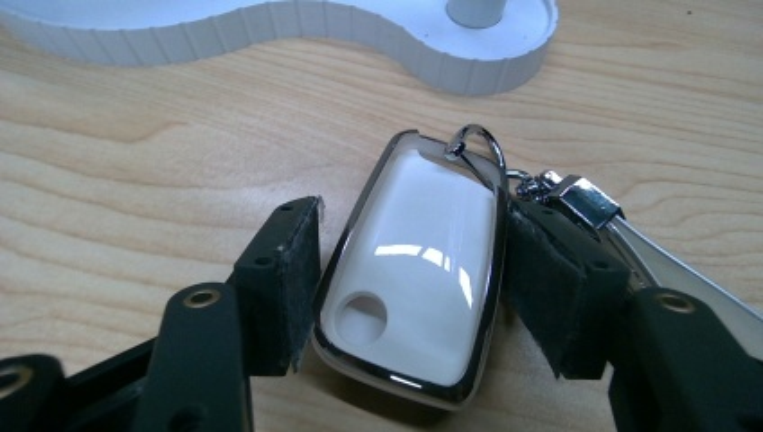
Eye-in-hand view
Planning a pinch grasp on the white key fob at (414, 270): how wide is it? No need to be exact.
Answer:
4 cm
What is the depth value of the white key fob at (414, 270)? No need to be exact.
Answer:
10 cm
